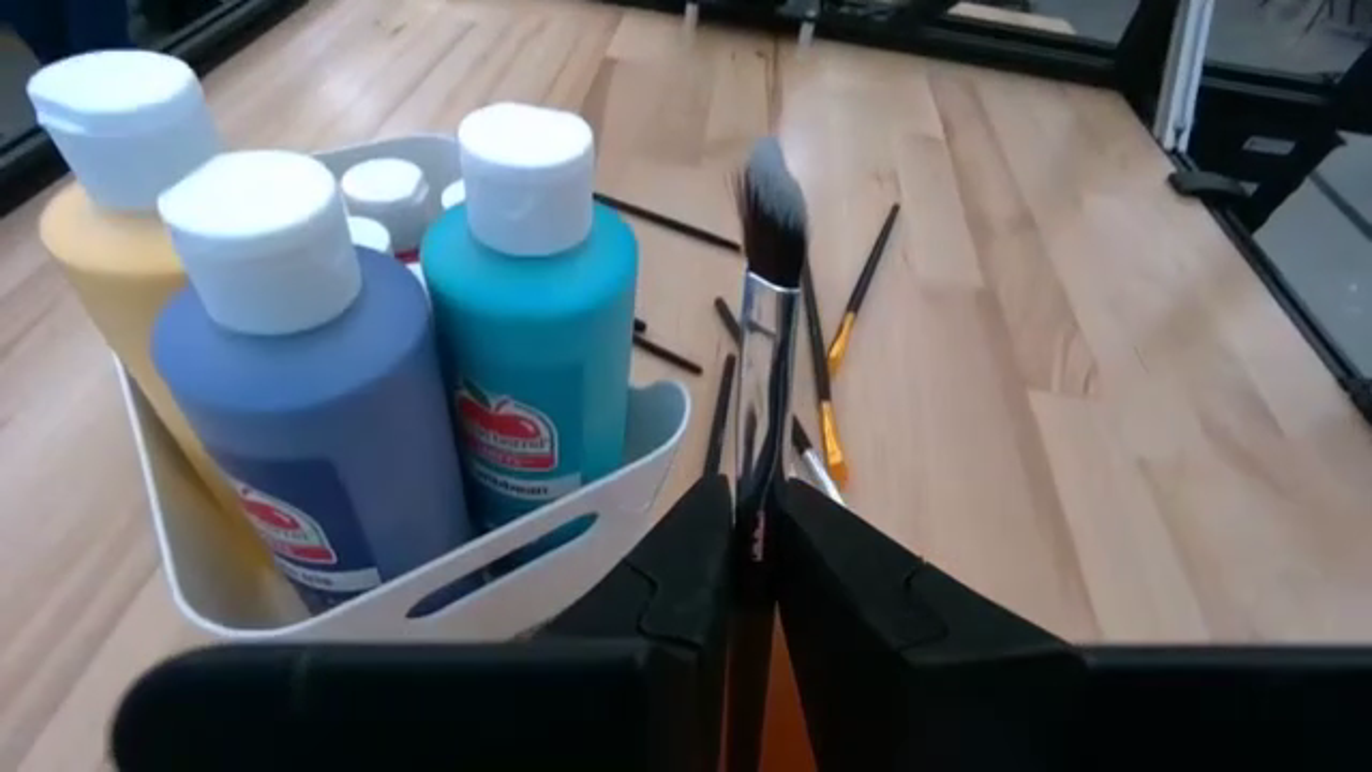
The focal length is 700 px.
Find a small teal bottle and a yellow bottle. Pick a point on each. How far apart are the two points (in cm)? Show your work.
Small teal bottle: pixel (530, 249), depth ≈ 14.5 cm
Yellow bottle: pixel (121, 108), depth ≈ 12.9 cm
Difference in the image plane ≈ 7.7 cm
Depth difference = 14.5 − 12.9 = 1.6 cm
Straight-line distance = √(difference in the image plane² + depth difference²) = √(7.7² + 1.6²) = 7.9 cm
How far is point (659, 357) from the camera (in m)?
0.338
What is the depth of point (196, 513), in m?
0.186
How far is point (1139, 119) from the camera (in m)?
0.616
